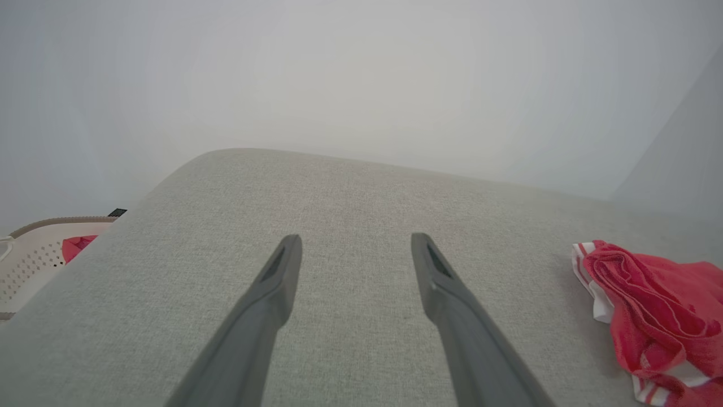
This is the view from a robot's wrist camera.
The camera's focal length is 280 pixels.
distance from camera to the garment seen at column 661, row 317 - 20.3 centimeters.
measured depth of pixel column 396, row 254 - 28.4 centimeters.
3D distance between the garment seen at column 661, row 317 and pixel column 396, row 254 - 21.9 centimeters.
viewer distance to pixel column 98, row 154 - 72.7 centimeters.
